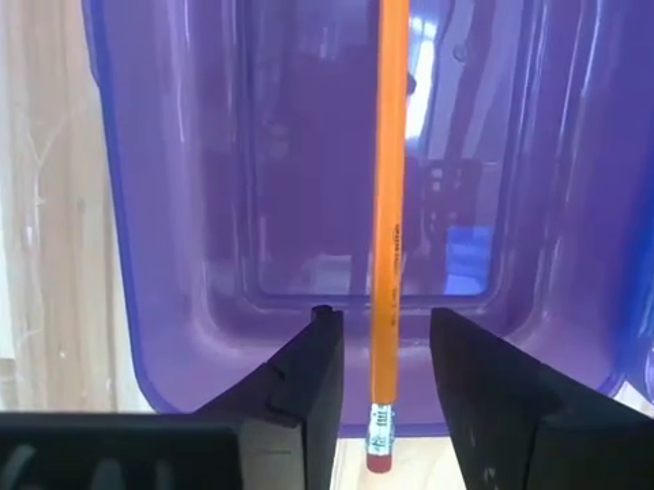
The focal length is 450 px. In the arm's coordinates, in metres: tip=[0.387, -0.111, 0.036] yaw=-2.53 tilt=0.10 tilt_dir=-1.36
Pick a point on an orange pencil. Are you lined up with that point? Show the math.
Orange pencil: pixel (384, 204)
Where the gripper would land: (389, 323)
Error right in the picture ≈ -0.002 m
Error up in the picture ≈ 0.030 m
Picture right, in the arm's axes = (cos(yaw), sin(yaw)) = (cos(-2.53), sin(-2.53)) = (-0.819, -0.574)
Picture up, in the arm's axes = (-sin(yaw), cos(yaw)) = (0.574, -0.819)
Move = error right × picture right + error up × picture up = -0.002 × (-0.819, -0.574) + 0.030 × (0.574, -0.819) = (0.019, -0.023) m
New position = tip + move = (0.387, -0.111) + (0.019, -0.023) = (0.406, -0.134) m
Length of the move = √(0.019² + (-0.023)²) = 0.030 m
Lined up (within 0.02 m)? 0.030 ≥ 0.02, so no
